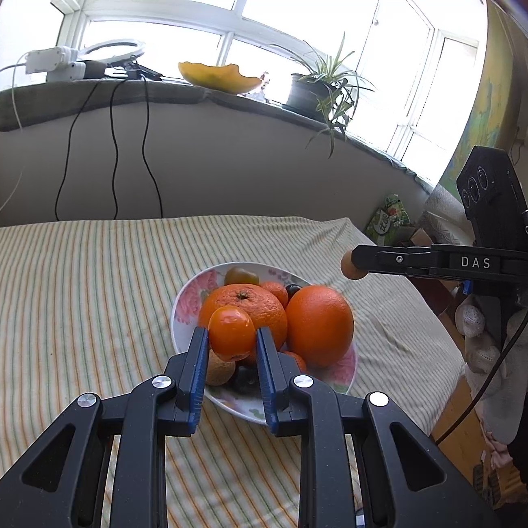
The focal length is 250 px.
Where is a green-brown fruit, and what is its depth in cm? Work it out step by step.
Pixel: (241, 276)
Opposite edges: (225, 276), (257, 276)
Apparent size = 257 − 225 = 32 px
True size ≈ 3.2 cm
Depth = focal length × true size ÷ apparent size = 250 × 3.2 ÷ 32 = 25.0 cm
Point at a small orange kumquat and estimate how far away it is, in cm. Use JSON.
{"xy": [232, 333], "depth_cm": 11.3}
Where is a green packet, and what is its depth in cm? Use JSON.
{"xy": [390, 217], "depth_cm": 75.9}
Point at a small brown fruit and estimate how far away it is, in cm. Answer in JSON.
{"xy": [219, 368], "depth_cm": 15.6}
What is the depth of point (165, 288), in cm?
25.9
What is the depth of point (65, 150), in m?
0.34
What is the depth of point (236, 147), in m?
0.48
